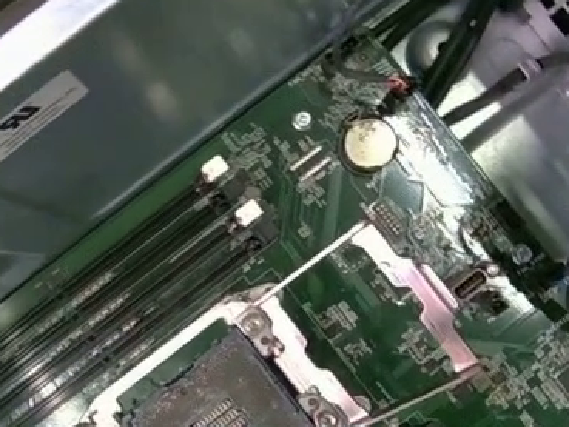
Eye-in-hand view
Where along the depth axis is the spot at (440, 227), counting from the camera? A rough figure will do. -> 25 centimeters from the camera.
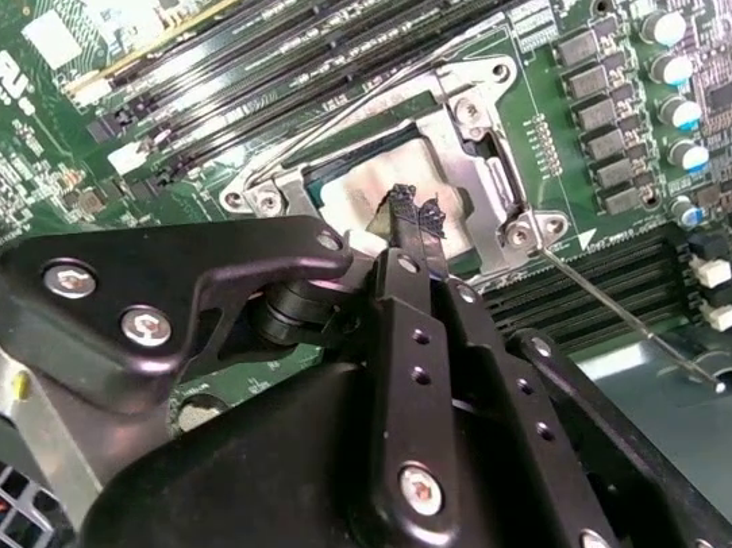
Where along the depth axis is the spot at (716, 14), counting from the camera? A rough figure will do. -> 15 centimeters from the camera.
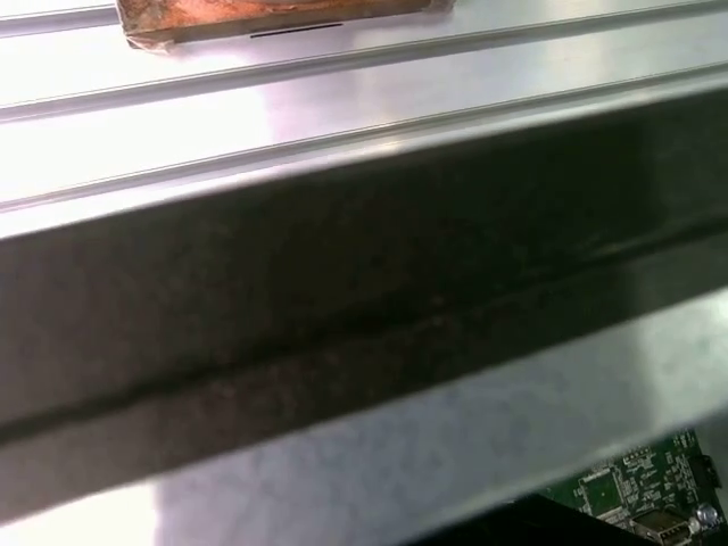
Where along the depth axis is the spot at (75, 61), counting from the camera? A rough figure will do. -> 19 centimeters from the camera.
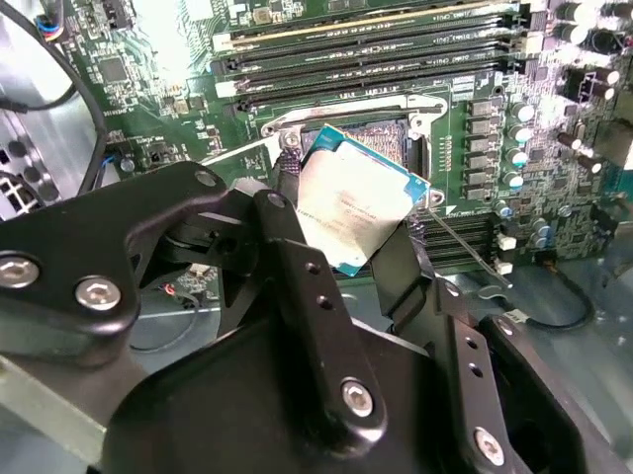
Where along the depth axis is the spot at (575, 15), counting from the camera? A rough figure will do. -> 18 centimeters from the camera.
